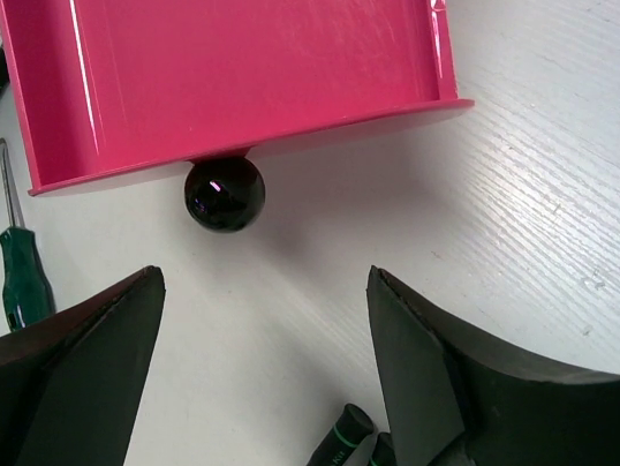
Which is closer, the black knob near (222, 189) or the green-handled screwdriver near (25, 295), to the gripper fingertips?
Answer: black knob
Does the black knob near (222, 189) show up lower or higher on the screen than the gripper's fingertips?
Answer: higher
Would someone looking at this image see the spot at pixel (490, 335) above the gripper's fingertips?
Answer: no
